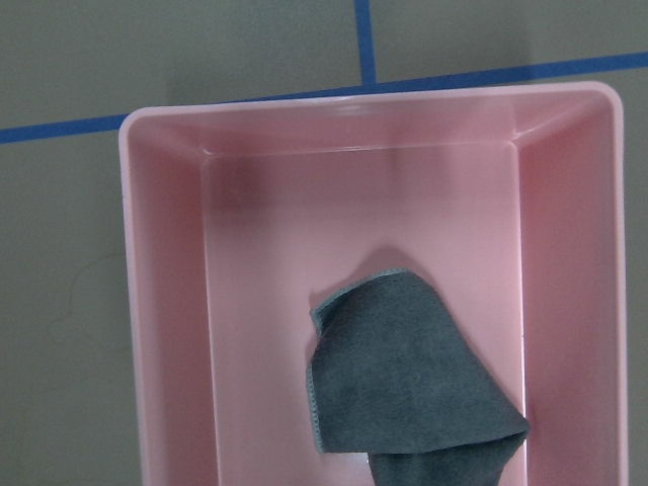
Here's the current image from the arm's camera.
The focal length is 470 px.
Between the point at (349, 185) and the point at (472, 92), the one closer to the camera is the point at (472, 92).
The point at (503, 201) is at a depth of 32.9 cm.
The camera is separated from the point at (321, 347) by 32.0 cm.
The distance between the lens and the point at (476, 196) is 32.9 cm.
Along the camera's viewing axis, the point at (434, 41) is 32.6 cm out.
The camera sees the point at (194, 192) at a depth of 32.1 cm.
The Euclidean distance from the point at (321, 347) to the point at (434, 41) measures 22.7 cm.
